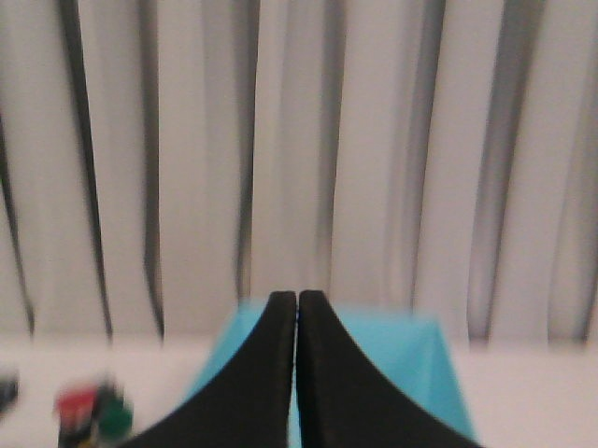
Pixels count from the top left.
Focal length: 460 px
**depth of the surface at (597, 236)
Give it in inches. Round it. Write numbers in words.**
twenty-six inches

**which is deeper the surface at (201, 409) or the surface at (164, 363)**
the surface at (164, 363)

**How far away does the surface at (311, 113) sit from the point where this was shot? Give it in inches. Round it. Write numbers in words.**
twenty-four inches

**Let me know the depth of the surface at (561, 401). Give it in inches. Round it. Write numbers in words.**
twenty-two inches

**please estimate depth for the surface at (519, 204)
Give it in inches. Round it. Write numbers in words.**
twenty-four inches

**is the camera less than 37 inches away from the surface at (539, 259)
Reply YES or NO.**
YES

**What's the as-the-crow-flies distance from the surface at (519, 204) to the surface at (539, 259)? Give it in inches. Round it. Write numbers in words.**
three inches

